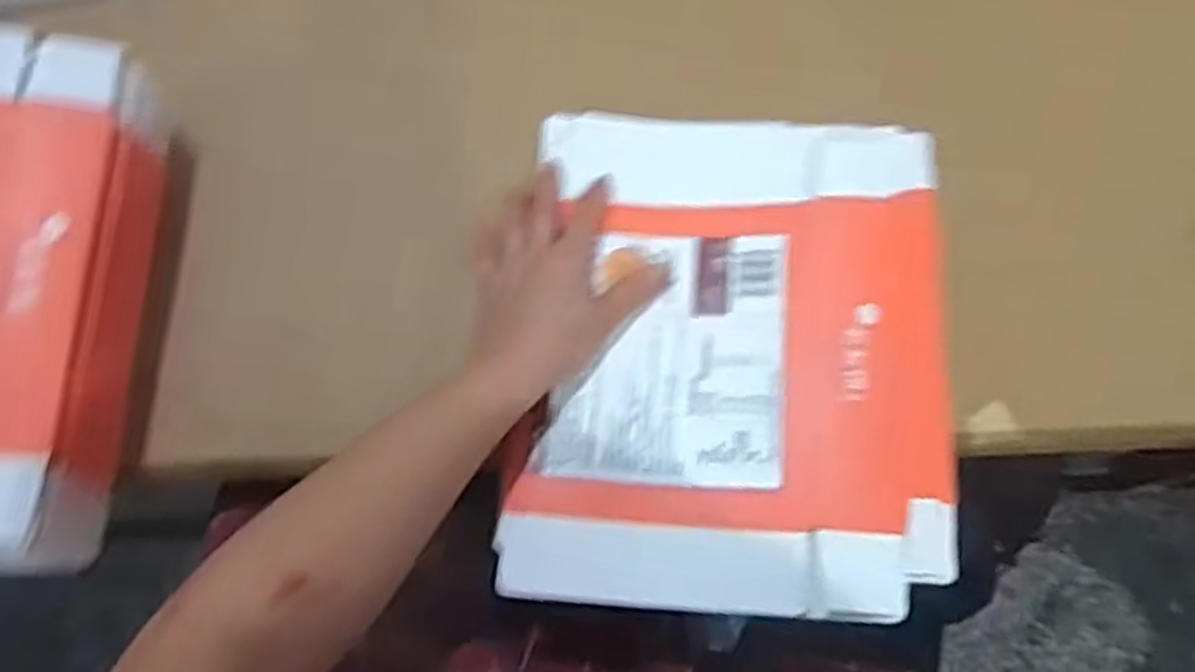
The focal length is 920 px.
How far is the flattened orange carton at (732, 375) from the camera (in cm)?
55.0
